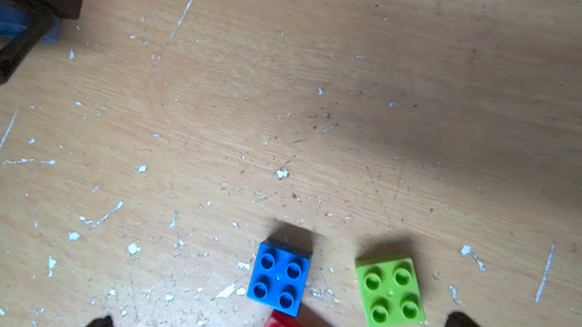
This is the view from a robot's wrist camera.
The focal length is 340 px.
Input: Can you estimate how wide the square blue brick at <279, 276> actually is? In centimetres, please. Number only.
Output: 3.1
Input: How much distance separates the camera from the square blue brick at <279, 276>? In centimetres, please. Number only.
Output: 20.6
